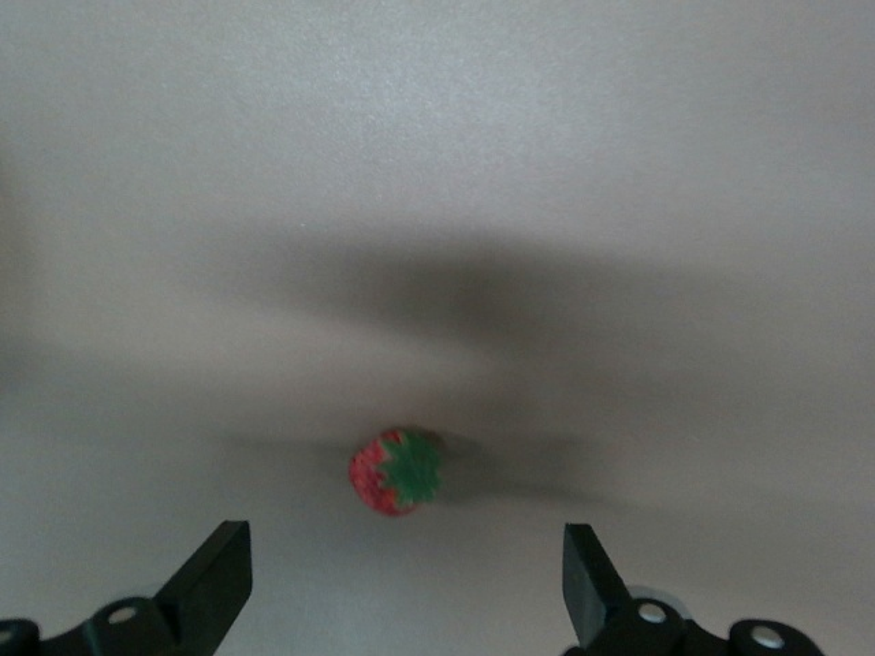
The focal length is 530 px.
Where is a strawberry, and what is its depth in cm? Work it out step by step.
Location: (393, 472)
Edges: (349, 472), (436, 472)
Size in pixels = 436 - 349 = 87 px
Physical size ≈ 3.4 cm
Distance = focal length × physical size / size in pixels = 530 × 3.4 / 87 = 20.7 cm
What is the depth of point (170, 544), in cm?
23.7
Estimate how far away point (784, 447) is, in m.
0.22
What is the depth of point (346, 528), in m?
0.23
